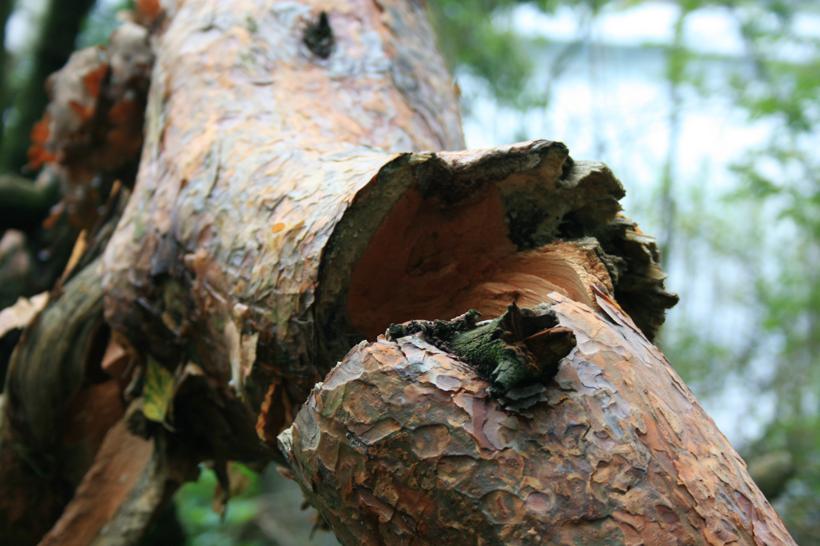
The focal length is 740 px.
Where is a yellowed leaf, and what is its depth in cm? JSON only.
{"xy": [157, 391], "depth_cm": 64.4}
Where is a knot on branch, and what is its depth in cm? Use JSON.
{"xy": [501, 345], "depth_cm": 33.2}
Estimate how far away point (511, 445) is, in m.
0.32
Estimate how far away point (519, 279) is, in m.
0.44
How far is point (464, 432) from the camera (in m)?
0.33
